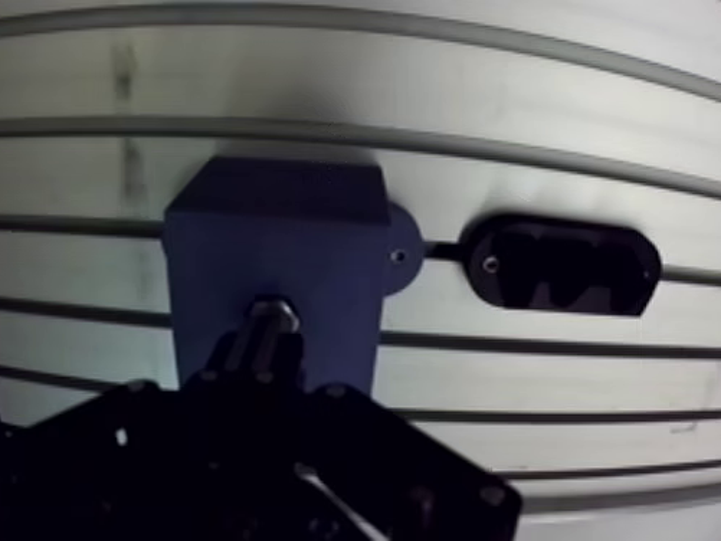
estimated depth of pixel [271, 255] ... 17.8 cm
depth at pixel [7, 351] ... 28.0 cm
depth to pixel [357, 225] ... 17.4 cm
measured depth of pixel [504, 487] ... 9.8 cm
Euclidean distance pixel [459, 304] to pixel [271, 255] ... 12.1 cm
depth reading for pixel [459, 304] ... 26.8 cm
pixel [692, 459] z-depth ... 32.8 cm
